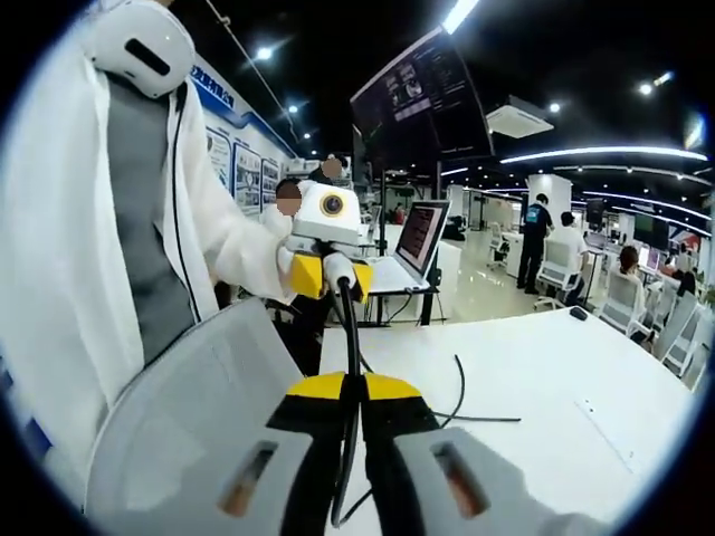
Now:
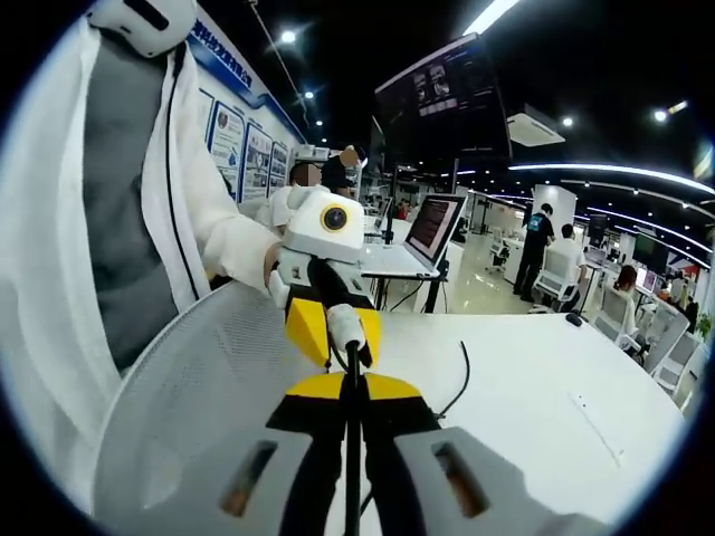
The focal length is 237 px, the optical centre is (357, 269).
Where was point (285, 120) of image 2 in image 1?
[272, 136]
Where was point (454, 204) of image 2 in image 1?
[439, 211]
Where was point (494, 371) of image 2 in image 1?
[493, 383]
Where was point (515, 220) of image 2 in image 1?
[513, 213]
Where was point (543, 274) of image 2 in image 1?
[545, 265]
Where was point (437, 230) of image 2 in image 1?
[424, 239]
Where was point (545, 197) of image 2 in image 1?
[540, 186]
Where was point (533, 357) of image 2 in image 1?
[535, 362]
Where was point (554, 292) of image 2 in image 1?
[558, 282]
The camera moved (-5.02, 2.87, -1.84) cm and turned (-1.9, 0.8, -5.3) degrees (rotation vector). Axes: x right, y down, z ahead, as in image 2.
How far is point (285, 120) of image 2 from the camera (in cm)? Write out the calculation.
Same point in image 1: (272, 136)
Lens distortion: too large to triangulate
Depth by eye ≈ 346.2 cm
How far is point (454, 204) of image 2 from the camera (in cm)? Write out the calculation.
Same point in image 1: (439, 211)
Lens distortion: too large to triangulate
Depth by eye ≈ 66.1 cm
